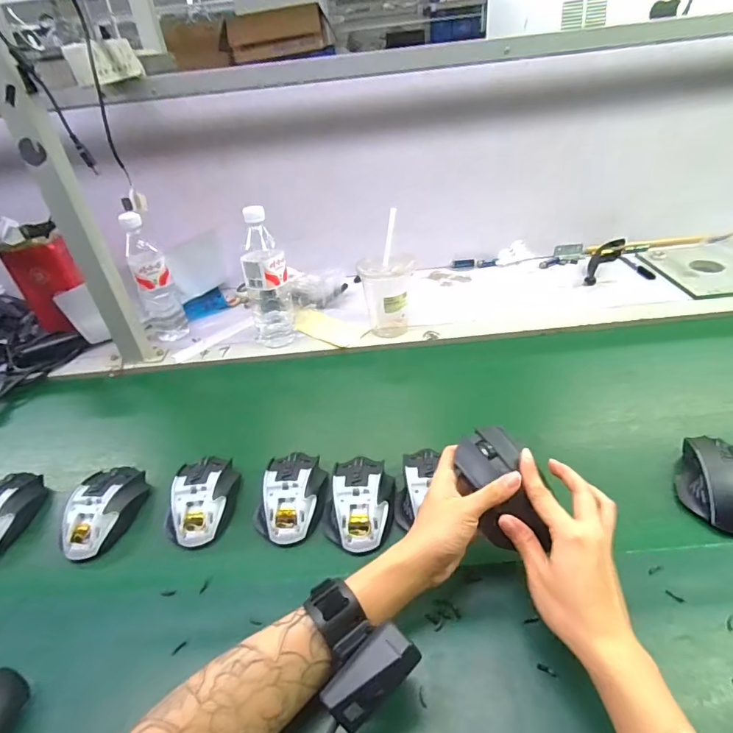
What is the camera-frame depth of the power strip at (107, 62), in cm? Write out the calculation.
Edges: (69, 67), (138, 58)
Real size parallel to the image plane: about 10.3 cm
Size in pixels = sqrt((138 - 69)^2 + (67 - 58)^2) = 70 px
Focal length: about 460 px
Depth = focal length * real size / size in pixels = 460 * 10.3 / 70 = 67.7 cm
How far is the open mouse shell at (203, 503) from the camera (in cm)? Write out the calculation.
Edges: (203, 458), (203, 547)
Real size parallel to the image plane: about 10.2 cm
Size in pixels = 547 - 458 = 89 px
Depth = focal length * real size / size in pixels = 460 * 10.2 / 89 = 52.7 cm
